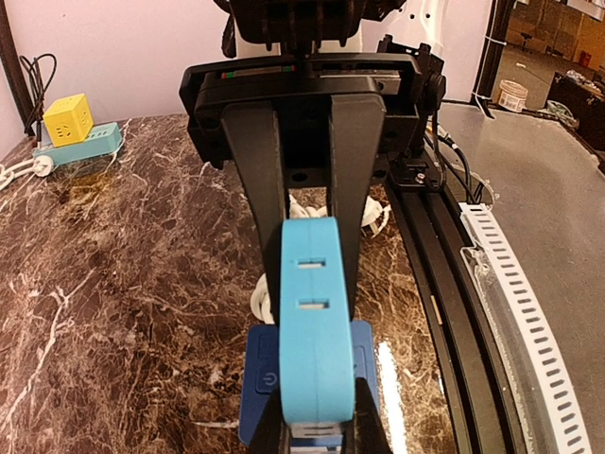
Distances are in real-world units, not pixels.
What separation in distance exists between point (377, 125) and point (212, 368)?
200 millimetres

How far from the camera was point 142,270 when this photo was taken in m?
0.284

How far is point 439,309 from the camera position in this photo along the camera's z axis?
25.9 cm

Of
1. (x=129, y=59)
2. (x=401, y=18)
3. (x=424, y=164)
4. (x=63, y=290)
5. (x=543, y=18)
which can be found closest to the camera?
(x=63, y=290)

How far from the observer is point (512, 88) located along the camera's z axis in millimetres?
567

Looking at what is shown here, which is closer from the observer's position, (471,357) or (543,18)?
(471,357)

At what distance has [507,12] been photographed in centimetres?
42.9

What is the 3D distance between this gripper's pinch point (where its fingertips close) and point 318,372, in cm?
3.5

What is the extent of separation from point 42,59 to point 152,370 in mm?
709

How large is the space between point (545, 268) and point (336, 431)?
13.14 inches

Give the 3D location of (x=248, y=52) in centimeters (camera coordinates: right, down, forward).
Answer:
(-2.2, -8.4, 13.9)

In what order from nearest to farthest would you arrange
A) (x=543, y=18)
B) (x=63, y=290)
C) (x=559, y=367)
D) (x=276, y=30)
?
1. (x=276, y=30)
2. (x=559, y=367)
3. (x=63, y=290)
4. (x=543, y=18)

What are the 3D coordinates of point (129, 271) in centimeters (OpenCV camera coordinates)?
(-15.8, 4.2, 28.2)

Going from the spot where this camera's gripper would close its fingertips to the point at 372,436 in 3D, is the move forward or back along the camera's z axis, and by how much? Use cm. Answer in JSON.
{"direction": "back", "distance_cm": 2.7}

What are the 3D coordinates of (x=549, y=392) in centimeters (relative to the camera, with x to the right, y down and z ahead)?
(21.0, 13.5, 18.6)

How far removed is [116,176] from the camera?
397mm

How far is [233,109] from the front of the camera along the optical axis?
0.368 ft

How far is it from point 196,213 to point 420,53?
0.304 m

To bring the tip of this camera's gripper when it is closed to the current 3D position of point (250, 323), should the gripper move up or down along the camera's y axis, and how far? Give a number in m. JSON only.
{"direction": "down", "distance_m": 0.021}

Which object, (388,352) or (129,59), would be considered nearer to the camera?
(388,352)

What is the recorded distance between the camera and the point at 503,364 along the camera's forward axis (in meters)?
0.212

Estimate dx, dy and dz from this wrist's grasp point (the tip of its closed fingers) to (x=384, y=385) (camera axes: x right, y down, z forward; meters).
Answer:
(0.062, 0.059, 0.118)

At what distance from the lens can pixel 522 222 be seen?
329mm

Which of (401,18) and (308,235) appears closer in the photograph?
(308,235)

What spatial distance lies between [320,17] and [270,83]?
4.1cm

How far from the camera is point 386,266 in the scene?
0.289 m

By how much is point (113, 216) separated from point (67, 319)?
5.46 inches
